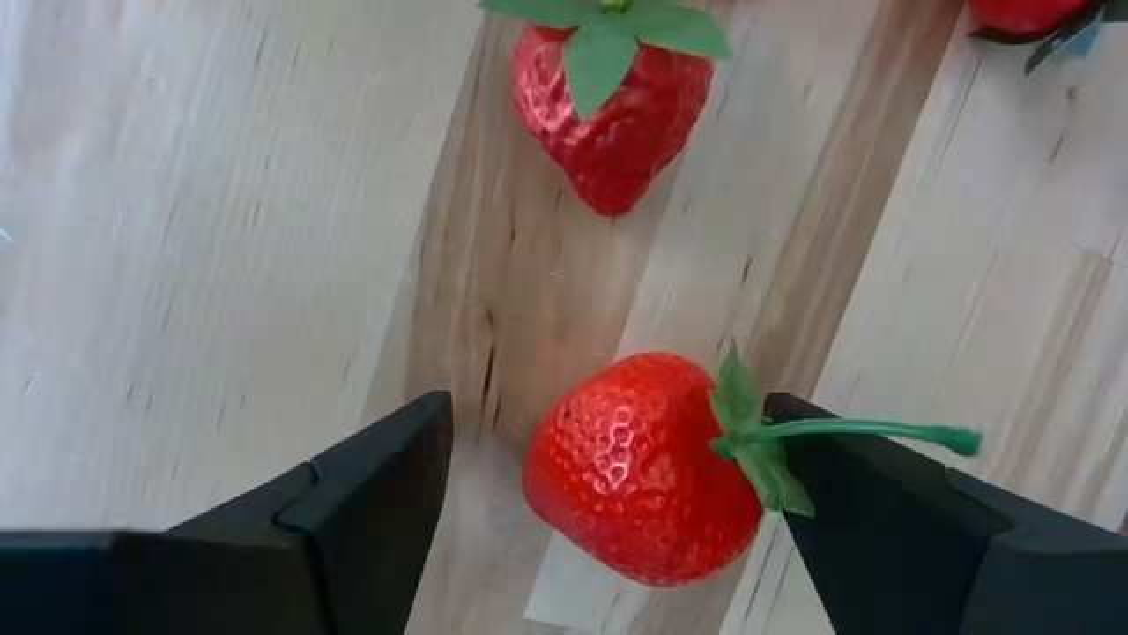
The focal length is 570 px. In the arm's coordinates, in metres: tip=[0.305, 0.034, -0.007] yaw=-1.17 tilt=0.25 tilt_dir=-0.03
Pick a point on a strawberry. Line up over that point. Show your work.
Strawberry: at (638, 466)
Where the gripper would land: (621, 423)
Error right in the image ≈ -0.002 m
Error up in the image ≈ 0.000 m
Image right, in the arm's axes = (cos(yaw), sin(yaw)) = (cos(-1.17), sin(-1.17)) = (0.390, -0.921)
Image up, in the arm's axes = (-sin(yaw), cos(yaw)) = (0.921, 0.390)
Move = error right × image right + error up × image up = -0.002 × (0.390, -0.921) + 0.000 × (0.921, 0.390) = (-0.001, 0.002) m
Target = tip + move = (0.305, 0.034) + (-0.001, 0.002) = (0.304, 0.036) m
Distance to move = √((-0.001)² + 0.002²) = 0.002 m
Lined up before moving (within 0.02 m)? 0.002 < 0.02, so yes
